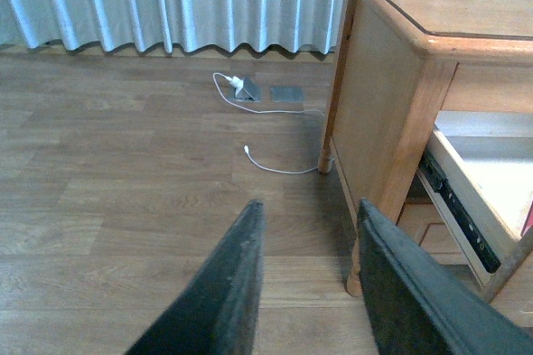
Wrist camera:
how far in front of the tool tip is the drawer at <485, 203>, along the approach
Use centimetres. 19.8
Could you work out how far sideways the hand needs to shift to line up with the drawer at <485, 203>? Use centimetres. right: 20.4
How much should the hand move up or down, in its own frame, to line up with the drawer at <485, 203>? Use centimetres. down: 16.2
